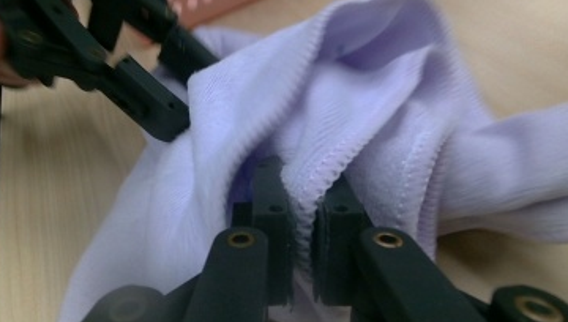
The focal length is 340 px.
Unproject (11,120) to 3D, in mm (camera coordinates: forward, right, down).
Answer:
(260, -218, -32)

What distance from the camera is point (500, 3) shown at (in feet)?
0.85

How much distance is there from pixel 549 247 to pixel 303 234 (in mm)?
123

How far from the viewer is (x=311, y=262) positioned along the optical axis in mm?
88

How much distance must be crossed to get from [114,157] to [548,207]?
218mm

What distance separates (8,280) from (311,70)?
188 millimetres

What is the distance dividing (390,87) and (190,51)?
3.96 inches

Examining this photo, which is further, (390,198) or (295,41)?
(295,41)

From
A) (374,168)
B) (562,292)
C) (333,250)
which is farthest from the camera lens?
(562,292)

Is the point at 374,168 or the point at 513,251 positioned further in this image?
the point at 513,251

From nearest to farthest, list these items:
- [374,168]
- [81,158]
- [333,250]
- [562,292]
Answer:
1. [333,250]
2. [374,168]
3. [562,292]
4. [81,158]

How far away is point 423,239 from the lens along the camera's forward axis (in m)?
0.11

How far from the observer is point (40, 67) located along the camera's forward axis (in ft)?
0.42

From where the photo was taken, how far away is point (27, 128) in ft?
0.82

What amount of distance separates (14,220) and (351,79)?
0.21 metres

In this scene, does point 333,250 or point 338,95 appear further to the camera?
point 338,95

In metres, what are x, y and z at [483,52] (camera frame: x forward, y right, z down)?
(0.228, 0.128, -0.069)

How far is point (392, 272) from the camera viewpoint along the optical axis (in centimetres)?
6.2

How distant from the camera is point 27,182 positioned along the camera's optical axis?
8.42 inches

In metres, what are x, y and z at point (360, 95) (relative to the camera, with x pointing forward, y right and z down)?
(0.115, 0.025, -0.022)

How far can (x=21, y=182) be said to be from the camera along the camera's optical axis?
0.705 ft

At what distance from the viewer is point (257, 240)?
69 mm
